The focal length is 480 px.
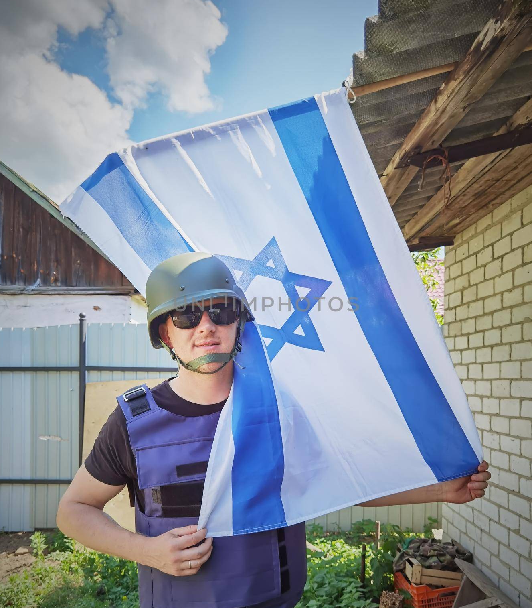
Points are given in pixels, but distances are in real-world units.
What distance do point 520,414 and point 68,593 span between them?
428 cm

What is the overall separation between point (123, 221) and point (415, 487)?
1.50m

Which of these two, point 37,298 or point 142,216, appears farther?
point 37,298

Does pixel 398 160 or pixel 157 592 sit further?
pixel 398 160

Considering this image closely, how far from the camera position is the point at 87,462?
1691 millimetres

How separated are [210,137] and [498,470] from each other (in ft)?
12.0

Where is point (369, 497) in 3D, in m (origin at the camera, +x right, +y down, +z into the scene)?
(0.36, 0.67, 1.65)

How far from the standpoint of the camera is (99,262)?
9.86 metres

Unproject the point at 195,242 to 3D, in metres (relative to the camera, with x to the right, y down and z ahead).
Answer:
(-0.28, -0.24, 1.90)

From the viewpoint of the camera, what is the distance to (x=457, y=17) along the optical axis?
184cm

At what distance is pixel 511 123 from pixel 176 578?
2.79 meters

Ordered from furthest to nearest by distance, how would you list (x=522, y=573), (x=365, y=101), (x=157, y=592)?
(x=522, y=573) > (x=365, y=101) > (x=157, y=592)

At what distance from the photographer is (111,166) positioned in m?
1.92

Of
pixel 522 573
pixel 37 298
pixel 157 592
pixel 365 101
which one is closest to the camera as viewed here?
pixel 157 592

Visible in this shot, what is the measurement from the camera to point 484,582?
3.94m

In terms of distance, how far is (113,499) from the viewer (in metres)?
5.73

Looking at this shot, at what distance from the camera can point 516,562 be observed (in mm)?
3635

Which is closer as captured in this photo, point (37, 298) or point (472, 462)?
point (472, 462)

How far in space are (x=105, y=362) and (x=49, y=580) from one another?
2.50 meters

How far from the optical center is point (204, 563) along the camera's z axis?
1.60 m

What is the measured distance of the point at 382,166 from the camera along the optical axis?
3.12 m

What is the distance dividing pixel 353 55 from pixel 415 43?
26cm

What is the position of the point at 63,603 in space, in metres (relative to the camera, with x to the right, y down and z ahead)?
(-1.83, 2.70, 4.29)
